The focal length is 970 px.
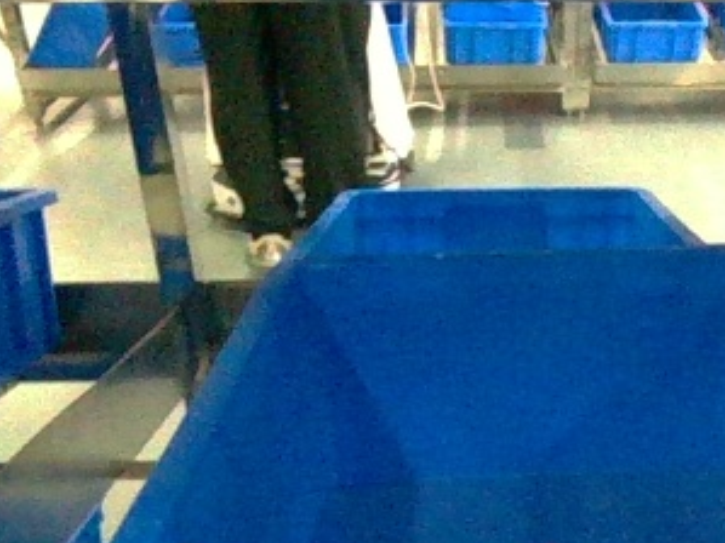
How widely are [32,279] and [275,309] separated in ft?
1.783

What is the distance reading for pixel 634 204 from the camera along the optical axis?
40.20 inches

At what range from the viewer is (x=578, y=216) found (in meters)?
1.055

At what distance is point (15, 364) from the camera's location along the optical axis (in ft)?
3.323

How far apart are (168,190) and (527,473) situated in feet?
1.811

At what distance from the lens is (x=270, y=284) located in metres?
0.614

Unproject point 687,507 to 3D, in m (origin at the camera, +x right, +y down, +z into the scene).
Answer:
(0.210, 0.154, 0.604)

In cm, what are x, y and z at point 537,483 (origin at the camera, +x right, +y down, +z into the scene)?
(11.8, 14.5, 65.0)

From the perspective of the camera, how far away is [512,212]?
41.97 inches

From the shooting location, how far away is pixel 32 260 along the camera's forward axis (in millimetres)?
1052

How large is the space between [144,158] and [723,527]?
0.696 meters

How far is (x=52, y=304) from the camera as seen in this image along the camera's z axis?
42.40 inches

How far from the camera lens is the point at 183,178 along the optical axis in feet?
3.523

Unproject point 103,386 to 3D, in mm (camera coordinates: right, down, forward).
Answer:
(-215, 99, 862)

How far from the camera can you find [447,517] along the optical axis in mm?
622
